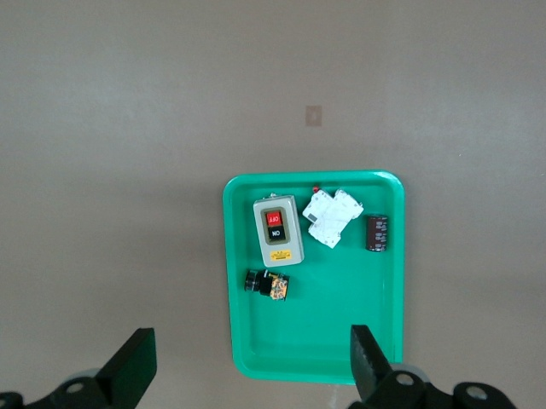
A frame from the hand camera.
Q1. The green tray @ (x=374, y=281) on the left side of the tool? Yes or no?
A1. No

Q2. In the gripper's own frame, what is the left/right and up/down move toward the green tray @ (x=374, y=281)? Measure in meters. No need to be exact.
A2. Right: 0.16 m; down: 0.08 m

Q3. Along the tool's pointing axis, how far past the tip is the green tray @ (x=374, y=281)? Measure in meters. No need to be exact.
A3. 0.33 m

